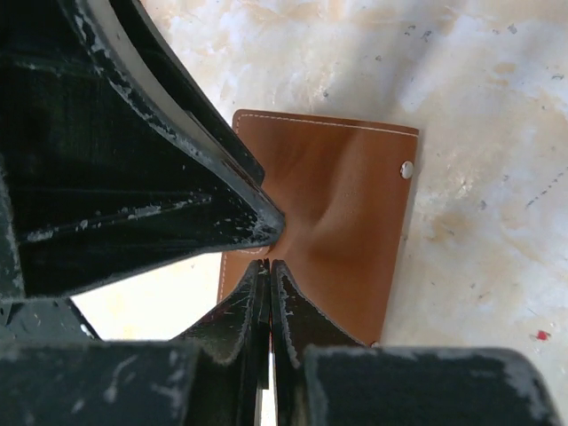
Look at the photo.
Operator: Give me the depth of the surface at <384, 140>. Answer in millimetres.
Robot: 151 mm
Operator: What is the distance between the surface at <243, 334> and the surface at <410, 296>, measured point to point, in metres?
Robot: 0.100 m
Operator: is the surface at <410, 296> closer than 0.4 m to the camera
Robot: yes
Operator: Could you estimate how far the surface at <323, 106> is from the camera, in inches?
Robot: 6.7 in
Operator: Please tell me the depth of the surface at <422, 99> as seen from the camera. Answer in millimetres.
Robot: 148 mm
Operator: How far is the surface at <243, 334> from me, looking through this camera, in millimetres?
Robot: 78 mm
